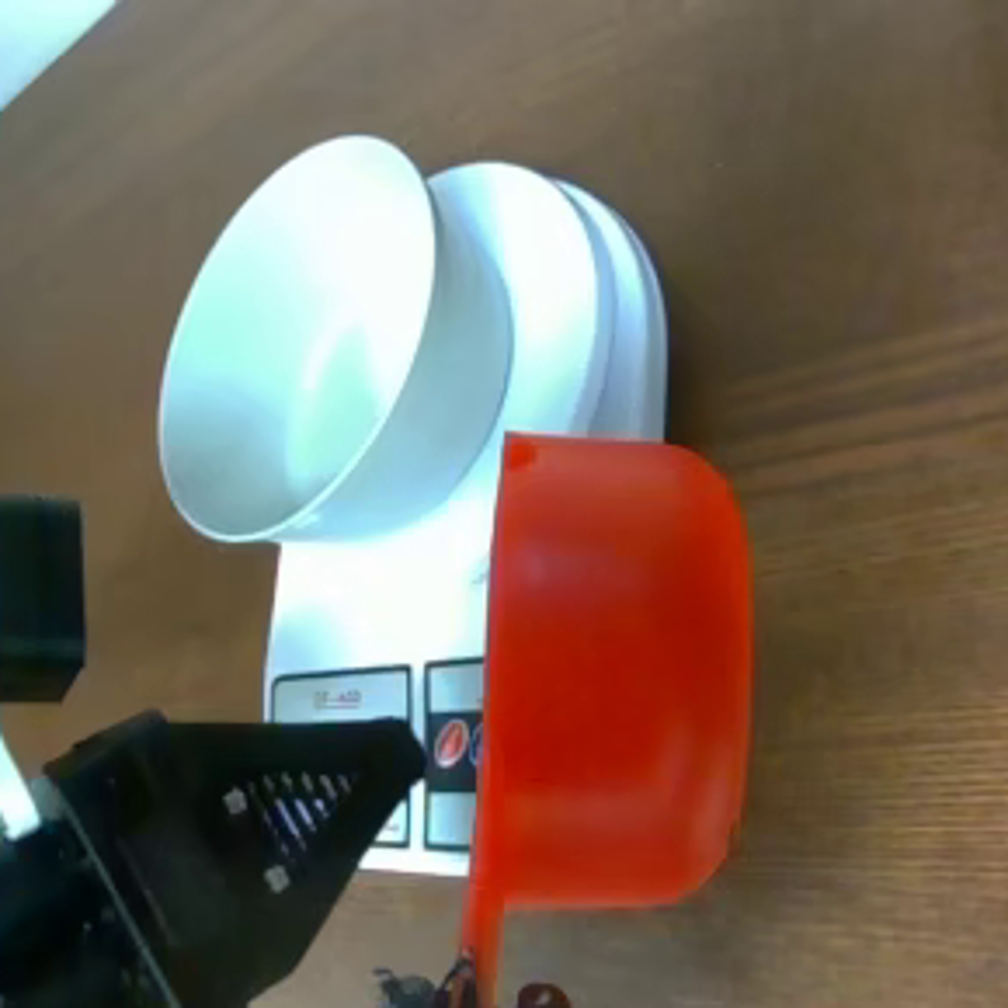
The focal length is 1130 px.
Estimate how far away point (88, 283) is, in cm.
62.1
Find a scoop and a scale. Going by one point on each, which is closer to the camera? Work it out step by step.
Scoop: at (616, 724), depth ≈ 10.9 cm
Scale: at (377, 648), depth ≈ 35.9 cm
Depths: 10.9 < 35.9
Closer: scoop
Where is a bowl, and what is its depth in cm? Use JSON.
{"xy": [338, 363], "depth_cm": 37.5}
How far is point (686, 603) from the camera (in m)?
0.112
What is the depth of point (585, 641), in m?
0.110
